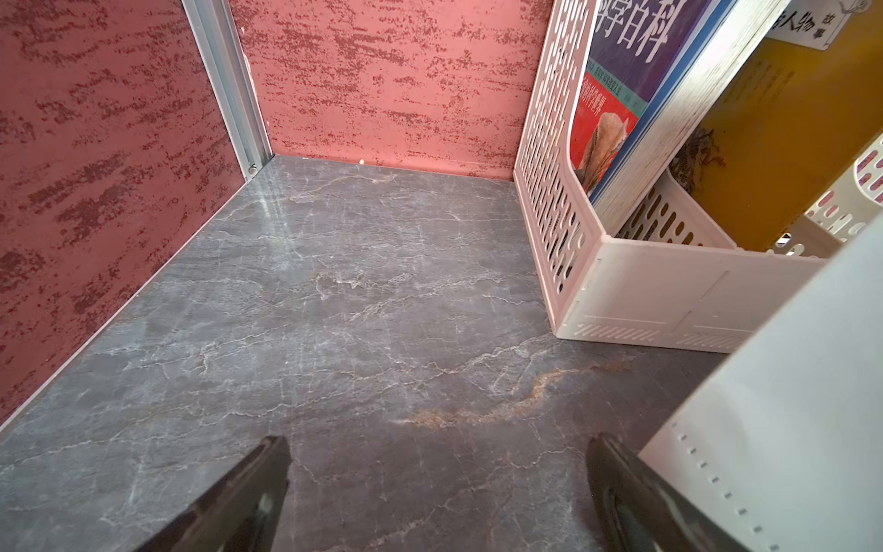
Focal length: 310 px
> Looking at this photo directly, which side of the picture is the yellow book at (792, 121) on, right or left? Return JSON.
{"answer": "right"}
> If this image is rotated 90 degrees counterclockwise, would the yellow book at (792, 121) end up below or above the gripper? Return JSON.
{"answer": "above"}
